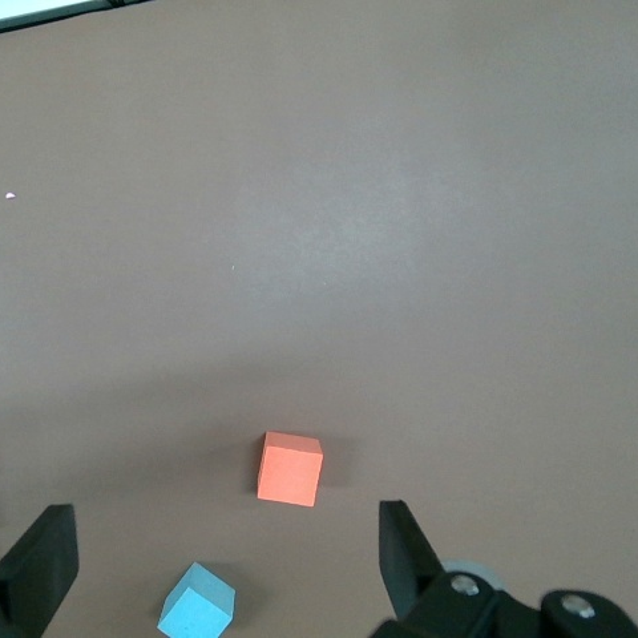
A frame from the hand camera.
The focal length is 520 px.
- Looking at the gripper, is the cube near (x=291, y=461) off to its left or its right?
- right
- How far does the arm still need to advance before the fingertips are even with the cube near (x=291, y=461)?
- 0.373 metres
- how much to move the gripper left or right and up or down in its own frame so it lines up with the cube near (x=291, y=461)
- right by 0.044 metres, then down by 0.135 metres
